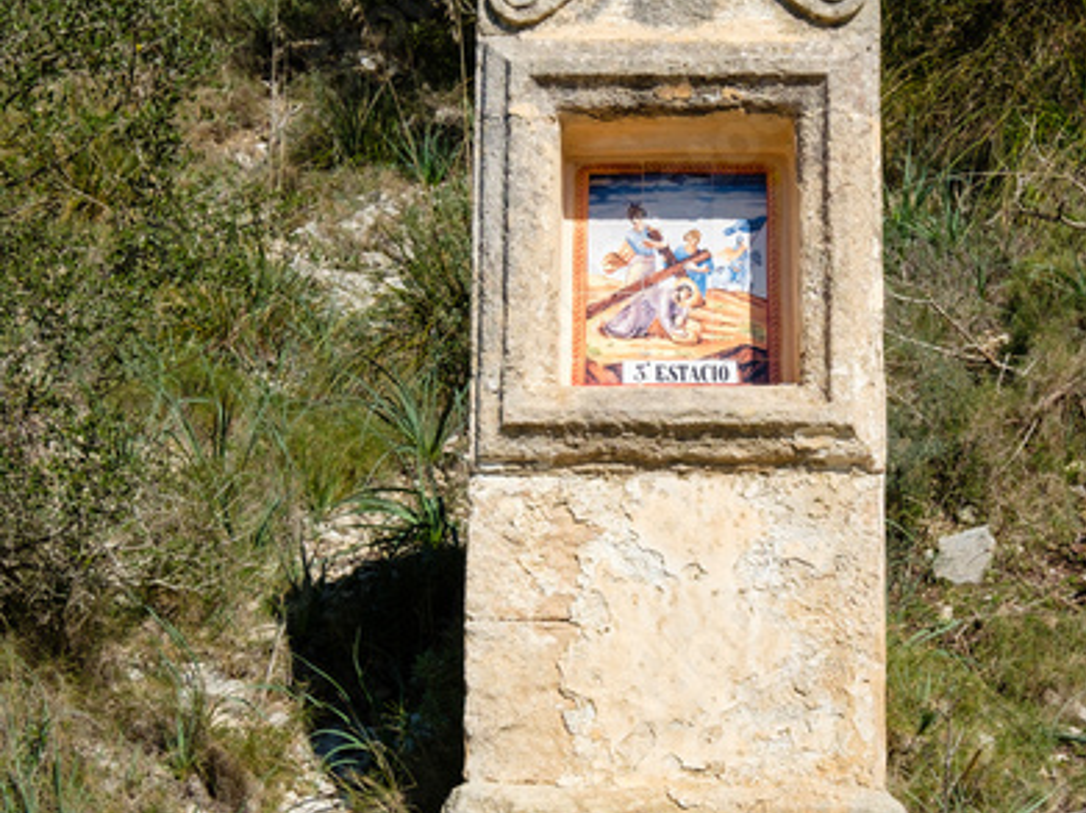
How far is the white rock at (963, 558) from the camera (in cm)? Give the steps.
Endpoints: (934, 555), (994, 555)
Real size ≈ 19.0 cm
Size in the image = 994 - 934 = 60 px
Focal length ≈ 1580 px
Depth = focal length * real size / size in the image = 1580 * 19.0 / 60 = 500.3 cm
